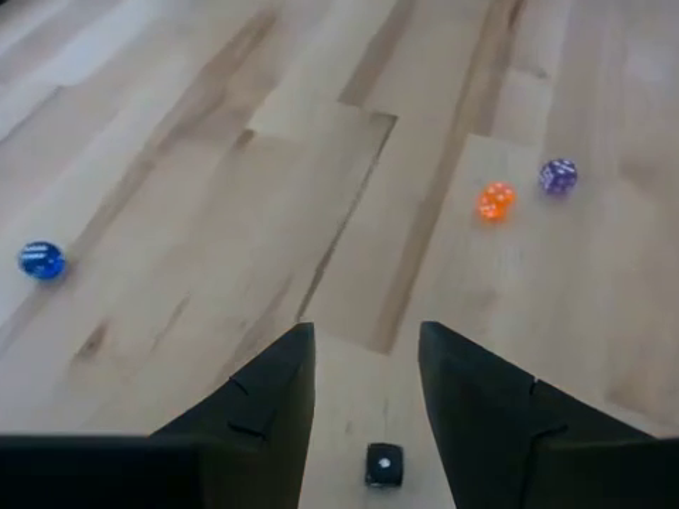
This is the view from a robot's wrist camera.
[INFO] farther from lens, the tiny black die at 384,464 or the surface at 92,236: The surface at 92,236.
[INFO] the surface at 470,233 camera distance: 24 cm.
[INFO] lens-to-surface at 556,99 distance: 30 cm.
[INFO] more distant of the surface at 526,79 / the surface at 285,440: The surface at 526,79.
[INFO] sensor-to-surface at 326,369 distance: 20 cm.
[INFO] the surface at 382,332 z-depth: 21 cm.
